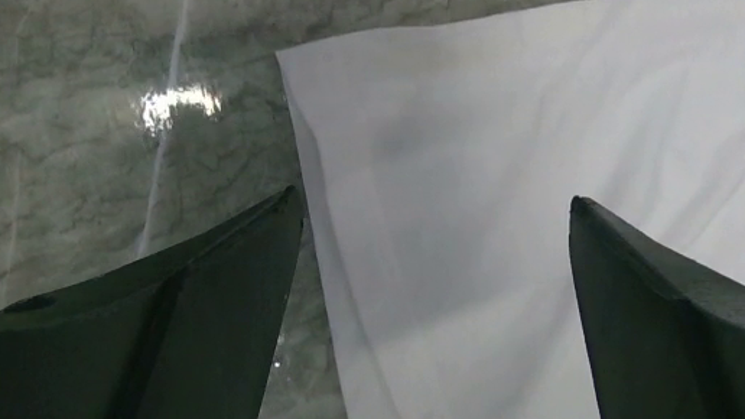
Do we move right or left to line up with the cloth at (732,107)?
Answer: Right
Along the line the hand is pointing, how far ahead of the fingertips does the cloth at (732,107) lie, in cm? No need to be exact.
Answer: 12 centimetres
